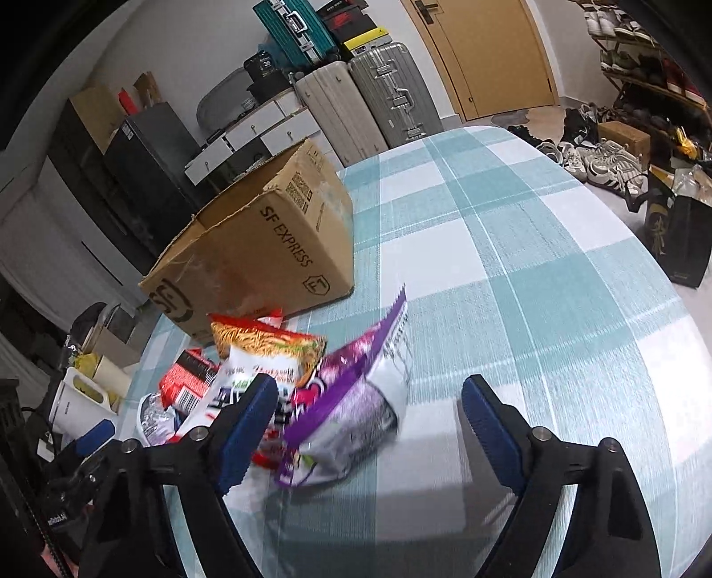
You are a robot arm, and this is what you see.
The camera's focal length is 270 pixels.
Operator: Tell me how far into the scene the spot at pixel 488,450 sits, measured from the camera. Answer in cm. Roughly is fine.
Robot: Around 8 cm
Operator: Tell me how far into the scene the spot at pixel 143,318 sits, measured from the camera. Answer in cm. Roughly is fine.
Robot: Around 224 cm
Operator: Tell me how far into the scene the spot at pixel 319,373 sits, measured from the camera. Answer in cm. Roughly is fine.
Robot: Around 12 cm
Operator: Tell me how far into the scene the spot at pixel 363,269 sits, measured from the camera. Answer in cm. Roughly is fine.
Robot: Around 23 cm
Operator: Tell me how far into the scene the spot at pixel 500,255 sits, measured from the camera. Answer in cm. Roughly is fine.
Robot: Around 17 cm
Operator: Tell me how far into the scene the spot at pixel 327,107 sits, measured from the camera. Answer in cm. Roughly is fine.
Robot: Around 123 cm
